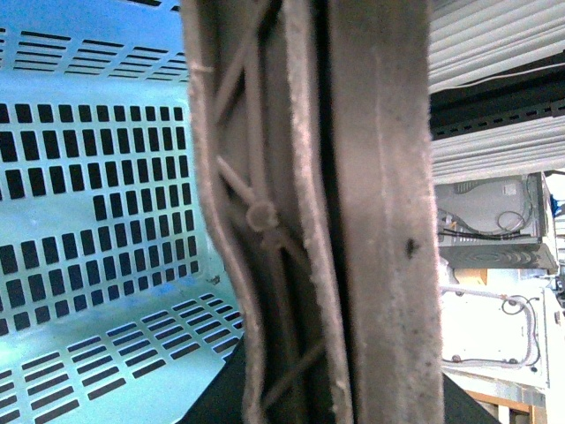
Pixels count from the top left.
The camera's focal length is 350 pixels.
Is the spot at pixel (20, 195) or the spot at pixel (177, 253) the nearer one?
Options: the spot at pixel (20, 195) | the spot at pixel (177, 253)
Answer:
the spot at pixel (20, 195)
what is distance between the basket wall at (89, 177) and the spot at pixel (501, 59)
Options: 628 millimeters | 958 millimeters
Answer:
628 millimeters
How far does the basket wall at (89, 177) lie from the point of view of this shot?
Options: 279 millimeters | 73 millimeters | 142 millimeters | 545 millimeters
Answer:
279 millimeters
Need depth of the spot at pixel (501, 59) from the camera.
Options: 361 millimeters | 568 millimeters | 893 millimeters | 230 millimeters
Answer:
568 millimeters
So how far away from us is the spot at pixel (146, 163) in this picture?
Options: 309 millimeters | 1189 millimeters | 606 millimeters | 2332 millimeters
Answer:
309 millimeters
